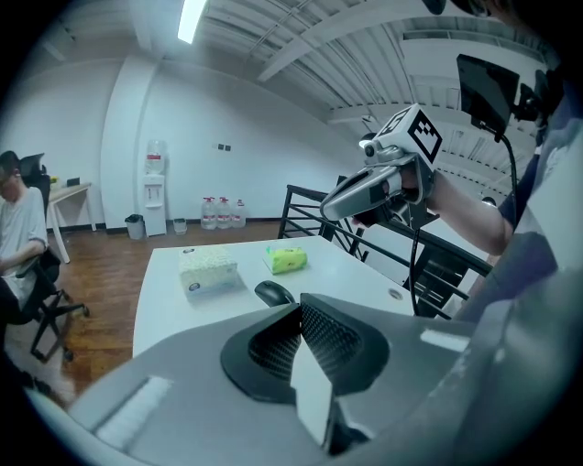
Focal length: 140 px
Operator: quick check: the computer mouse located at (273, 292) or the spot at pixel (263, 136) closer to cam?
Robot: the computer mouse located at (273, 292)
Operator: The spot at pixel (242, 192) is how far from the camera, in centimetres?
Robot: 242.8 centimetres
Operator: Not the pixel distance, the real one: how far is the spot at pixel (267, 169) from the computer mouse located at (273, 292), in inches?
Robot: 103.4 inches
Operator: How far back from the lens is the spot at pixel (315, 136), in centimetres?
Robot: 278.5 centimetres
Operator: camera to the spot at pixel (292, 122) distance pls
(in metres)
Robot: 2.396 metres
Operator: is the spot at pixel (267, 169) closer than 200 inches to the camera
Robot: yep
